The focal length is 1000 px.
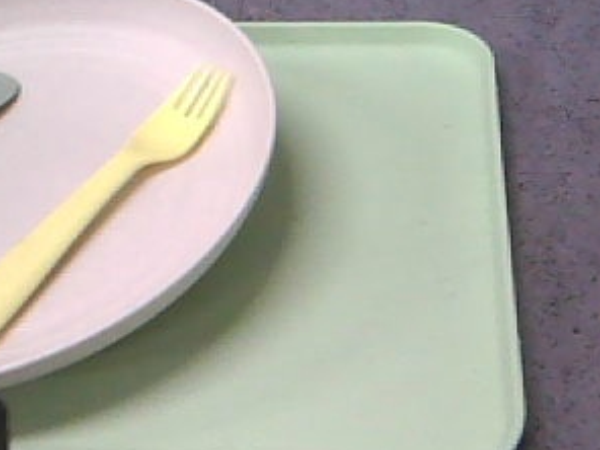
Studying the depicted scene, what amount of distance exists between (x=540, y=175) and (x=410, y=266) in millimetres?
78

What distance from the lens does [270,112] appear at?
394 millimetres

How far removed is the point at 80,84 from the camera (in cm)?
46.9

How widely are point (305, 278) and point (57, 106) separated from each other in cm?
16.2

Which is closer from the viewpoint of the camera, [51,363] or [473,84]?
[51,363]

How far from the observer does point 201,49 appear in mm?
451

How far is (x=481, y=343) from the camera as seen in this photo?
0.35 meters

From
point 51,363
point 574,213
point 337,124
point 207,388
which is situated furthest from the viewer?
point 337,124

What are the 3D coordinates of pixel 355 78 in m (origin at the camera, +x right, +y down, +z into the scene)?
(0.027, -0.070, 0.474)

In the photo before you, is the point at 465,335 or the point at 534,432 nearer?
the point at 534,432

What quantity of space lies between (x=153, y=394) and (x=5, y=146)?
6.33 inches

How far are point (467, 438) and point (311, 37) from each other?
0.24 metres

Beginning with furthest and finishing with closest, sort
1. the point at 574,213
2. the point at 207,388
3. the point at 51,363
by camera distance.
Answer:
the point at 574,213, the point at 207,388, the point at 51,363

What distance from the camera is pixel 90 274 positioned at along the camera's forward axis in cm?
38.5

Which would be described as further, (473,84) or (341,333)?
(473,84)

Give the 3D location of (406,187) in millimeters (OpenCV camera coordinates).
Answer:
(44, -16, 412)

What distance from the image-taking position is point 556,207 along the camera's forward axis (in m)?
0.40

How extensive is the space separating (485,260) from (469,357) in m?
0.05

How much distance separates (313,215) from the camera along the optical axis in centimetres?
40.3

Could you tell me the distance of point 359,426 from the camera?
0.33 meters

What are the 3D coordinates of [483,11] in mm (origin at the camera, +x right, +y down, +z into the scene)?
(96, -112, 517)

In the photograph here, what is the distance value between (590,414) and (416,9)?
0.27m

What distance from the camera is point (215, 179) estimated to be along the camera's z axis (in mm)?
421
